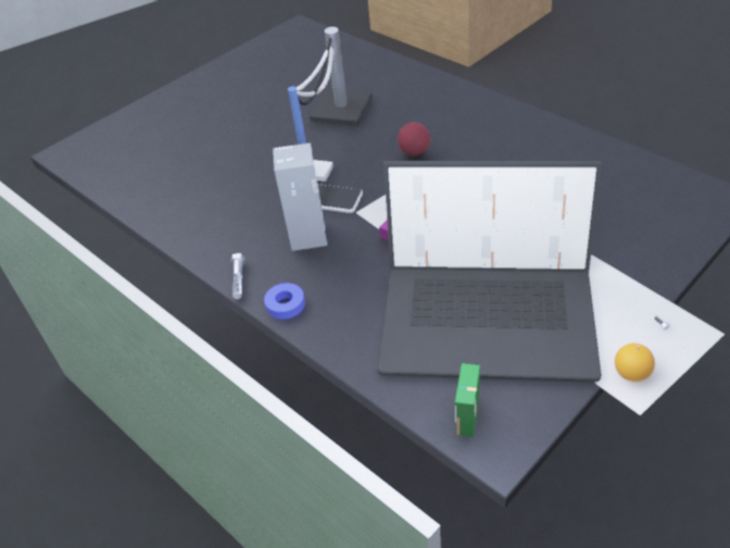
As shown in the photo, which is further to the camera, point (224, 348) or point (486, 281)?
point (224, 348)

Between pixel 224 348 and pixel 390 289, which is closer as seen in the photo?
pixel 390 289

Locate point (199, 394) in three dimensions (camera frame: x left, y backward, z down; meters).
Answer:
(0.265, -1.243, 0.192)

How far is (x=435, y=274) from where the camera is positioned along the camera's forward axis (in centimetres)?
139.0

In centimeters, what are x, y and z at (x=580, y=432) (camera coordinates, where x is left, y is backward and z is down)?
(-53.3, -188.6, 39.1)

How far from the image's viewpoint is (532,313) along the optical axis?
130.1cm

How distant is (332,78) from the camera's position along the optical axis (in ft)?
5.77

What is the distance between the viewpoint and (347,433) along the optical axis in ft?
6.40

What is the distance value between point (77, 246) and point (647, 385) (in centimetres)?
95.6

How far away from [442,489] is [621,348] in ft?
2.53

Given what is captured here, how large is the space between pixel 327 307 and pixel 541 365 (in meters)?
0.39

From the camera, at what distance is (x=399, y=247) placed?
1.38 meters

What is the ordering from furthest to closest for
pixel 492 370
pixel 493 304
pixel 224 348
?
pixel 224 348 > pixel 493 304 > pixel 492 370

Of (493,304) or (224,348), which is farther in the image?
(224,348)

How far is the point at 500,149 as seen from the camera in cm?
166.0

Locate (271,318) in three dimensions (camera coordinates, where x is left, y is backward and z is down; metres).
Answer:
(0.166, -1.369, 0.078)

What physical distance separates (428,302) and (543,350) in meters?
0.22

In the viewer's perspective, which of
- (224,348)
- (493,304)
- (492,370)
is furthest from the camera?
(224,348)

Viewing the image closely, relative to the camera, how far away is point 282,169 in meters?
1.35

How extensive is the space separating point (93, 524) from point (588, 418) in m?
1.22

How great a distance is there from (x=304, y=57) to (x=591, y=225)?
3.361ft

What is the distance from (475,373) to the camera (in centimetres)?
113.6

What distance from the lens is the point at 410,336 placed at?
1291 millimetres
